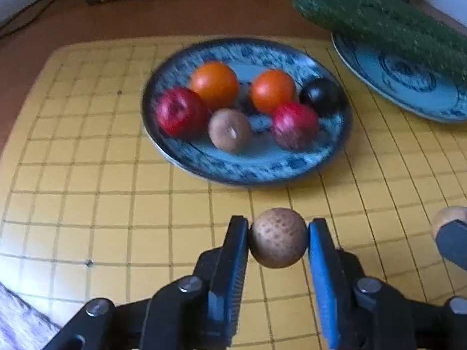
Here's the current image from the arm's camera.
Operator: Would denying that the red apple is to the left of the black plum be a mistake?
Robot: yes
Operator: If a crop box centered on the red apple were slid until it was centered on the black plum, would it slide right or left?
Robot: right
Operator: Which fits the blank to make this false, closer to or farther from: 'the dark red fruit at 294,126 is ___ the camera than the speckled brown round fruit at 278,238'?
Robot: closer to
